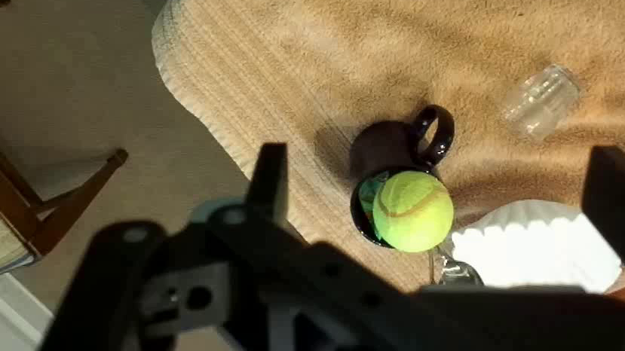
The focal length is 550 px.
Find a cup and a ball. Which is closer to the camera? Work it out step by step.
Cup: at (387, 154), depth ~ 46.7 cm
Ball: at (414, 204), depth ~ 41.3 cm
Depths: 41.3 < 46.7
Answer: ball
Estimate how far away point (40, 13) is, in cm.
129.2
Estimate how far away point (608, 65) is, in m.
0.504
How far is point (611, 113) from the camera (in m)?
0.513
